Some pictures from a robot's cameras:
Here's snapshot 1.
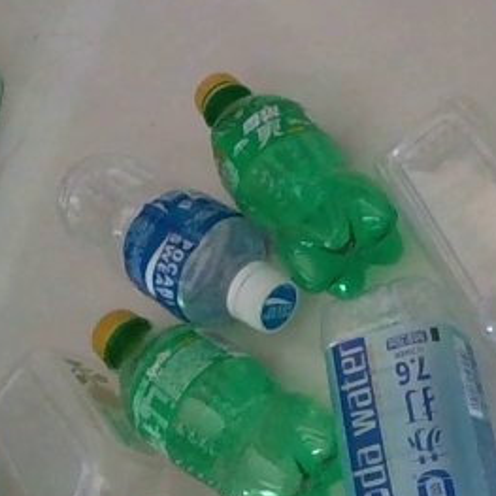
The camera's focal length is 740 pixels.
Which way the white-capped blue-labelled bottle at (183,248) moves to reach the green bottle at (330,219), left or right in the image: right.
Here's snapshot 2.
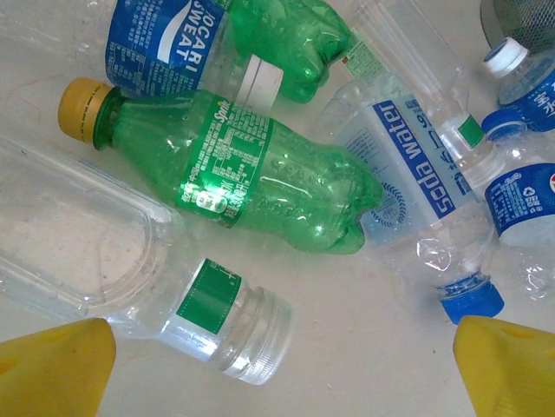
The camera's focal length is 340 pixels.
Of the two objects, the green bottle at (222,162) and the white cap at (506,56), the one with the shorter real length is the white cap.
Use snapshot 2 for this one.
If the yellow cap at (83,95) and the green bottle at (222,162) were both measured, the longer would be the green bottle.
